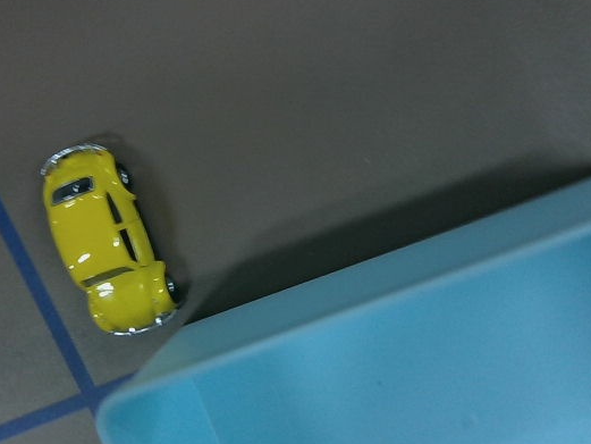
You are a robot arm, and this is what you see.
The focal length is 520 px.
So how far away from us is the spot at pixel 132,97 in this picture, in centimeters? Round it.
29cm
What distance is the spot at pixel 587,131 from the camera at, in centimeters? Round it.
29cm
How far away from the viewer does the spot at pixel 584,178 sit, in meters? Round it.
0.30m
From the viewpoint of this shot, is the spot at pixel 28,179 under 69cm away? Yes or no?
yes
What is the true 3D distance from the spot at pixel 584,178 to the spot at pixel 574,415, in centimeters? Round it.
14cm
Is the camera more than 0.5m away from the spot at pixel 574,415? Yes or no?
no
